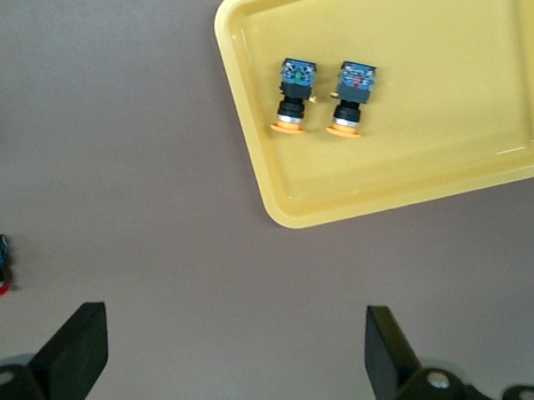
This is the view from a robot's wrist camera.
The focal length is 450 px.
How far in front of the tool tip does the yellow tray seen at (x=449, y=10) sit along the gripper's axis, ignoring sideways offset?

31.7 cm

I need to point straight at the yellow tray seen at (x=449, y=10). How much left/right, how much up/down?

20.0 cm to the right and 17.5 cm up

